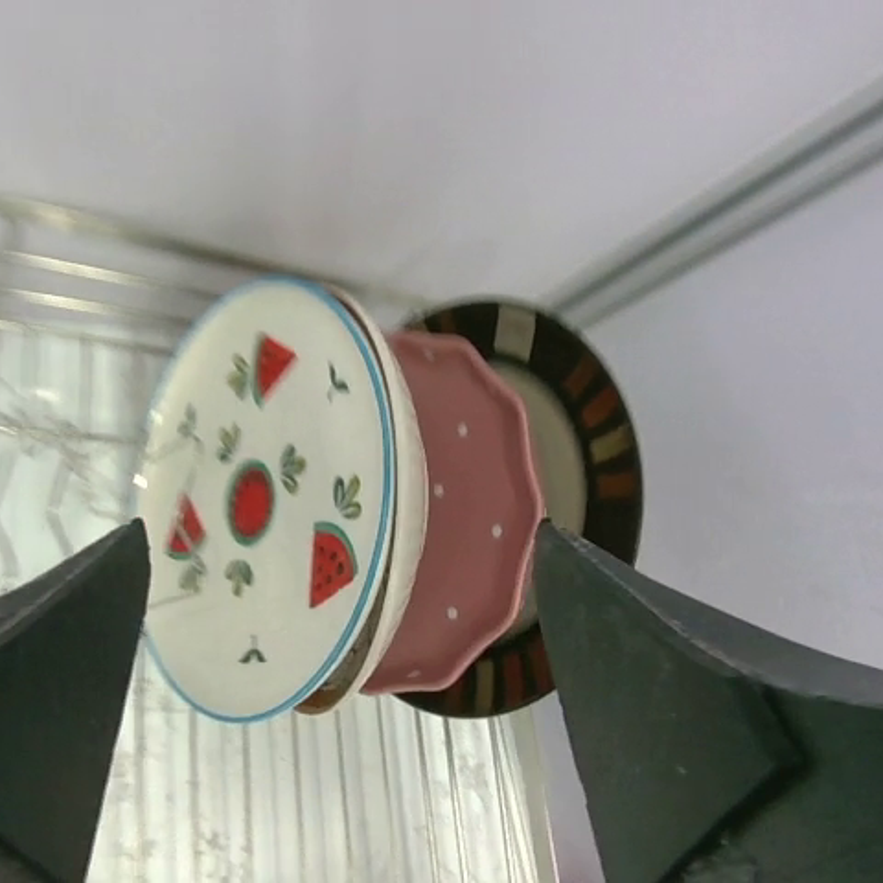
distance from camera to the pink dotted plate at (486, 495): 35.6 centimeters
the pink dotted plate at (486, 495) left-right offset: 7.0 centimeters right
